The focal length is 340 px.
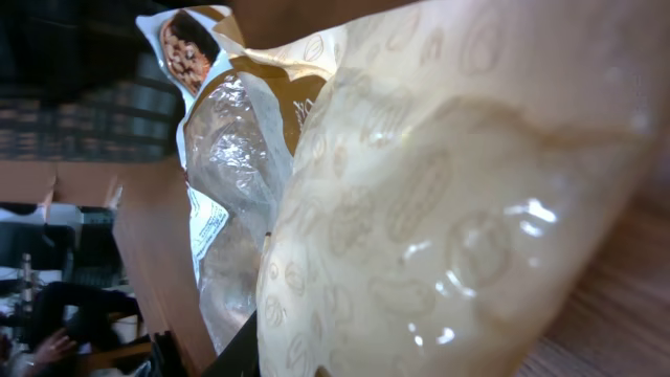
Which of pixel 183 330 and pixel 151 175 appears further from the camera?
pixel 151 175

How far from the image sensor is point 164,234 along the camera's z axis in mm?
497

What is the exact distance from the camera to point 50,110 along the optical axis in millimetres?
341

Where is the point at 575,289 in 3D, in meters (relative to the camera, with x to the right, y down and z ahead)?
(0.102, 0.043, 0.141)

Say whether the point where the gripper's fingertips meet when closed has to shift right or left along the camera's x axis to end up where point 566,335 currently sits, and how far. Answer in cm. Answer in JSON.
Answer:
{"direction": "right", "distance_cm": 9.9}

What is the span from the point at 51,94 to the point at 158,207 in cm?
23.1

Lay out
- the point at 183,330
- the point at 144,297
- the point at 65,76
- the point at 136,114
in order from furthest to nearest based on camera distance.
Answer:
the point at 144,297
the point at 183,330
the point at 136,114
the point at 65,76

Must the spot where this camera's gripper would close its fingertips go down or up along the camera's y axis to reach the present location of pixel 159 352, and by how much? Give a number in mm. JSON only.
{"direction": "down", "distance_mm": 174}

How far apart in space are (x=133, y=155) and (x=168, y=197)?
0.10 m

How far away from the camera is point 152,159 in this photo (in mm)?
443

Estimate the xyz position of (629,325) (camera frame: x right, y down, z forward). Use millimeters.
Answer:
(113, 52, 128)

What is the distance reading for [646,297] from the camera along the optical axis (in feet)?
0.41

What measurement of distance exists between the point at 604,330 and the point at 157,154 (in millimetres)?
460

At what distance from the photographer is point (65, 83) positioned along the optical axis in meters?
0.33

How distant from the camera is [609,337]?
0.13 metres

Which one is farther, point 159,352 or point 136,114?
point 159,352

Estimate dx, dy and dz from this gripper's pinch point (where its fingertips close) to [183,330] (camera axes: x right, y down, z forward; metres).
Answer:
(-0.183, 0.143, 0.323)

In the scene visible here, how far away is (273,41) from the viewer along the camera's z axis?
0.33 meters

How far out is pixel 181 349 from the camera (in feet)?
1.37

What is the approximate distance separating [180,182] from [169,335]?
204mm

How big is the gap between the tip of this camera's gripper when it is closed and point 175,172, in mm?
456

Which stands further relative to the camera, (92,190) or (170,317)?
(92,190)

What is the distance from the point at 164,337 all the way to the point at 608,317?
0.48 metres

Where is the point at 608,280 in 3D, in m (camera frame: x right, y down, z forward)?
(0.109, 0.037, 0.133)

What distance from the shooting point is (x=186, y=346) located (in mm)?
409

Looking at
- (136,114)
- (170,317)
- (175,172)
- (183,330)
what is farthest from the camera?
(175,172)

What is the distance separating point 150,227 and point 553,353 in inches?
22.09
